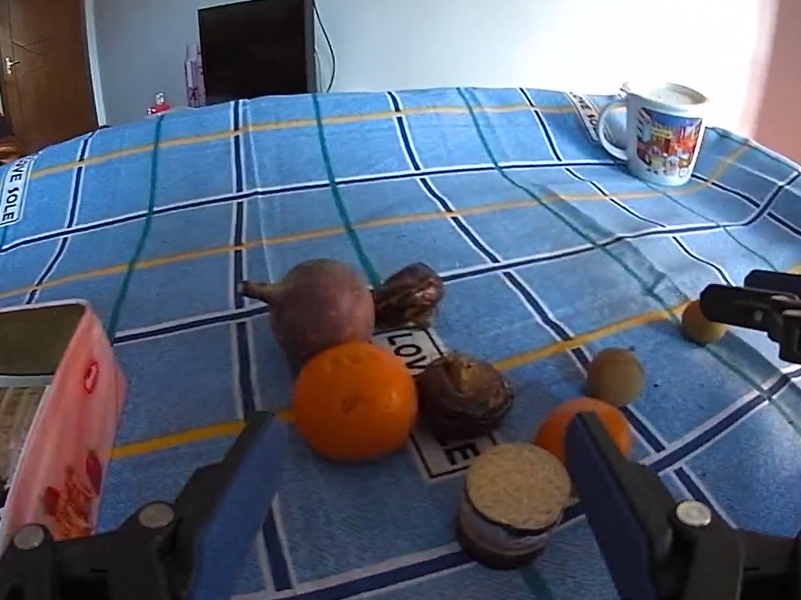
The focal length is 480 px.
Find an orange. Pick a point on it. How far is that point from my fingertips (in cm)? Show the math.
Where the fingertips would meet: at (422, 420), depth ≈ 13.1 cm
Orange: at (357, 404), depth ≈ 15.7 cm
Ahead = object depth - fingertip depth = 15.7 - 13.1 = 2.6 cm
Right of the fingertips ≈ -2.2 cm
Down from the fingertips ≈ 0.2 cm
Straight-line distance = √(ahead² + right² + down²) = √(2.6² + (-2.2)² + 0.2²) = 3.4 cm
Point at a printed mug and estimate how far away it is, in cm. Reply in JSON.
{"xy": [660, 151], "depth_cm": 42.5}
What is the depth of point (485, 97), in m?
0.477
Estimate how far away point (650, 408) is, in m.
0.195
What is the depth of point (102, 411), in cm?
16.1
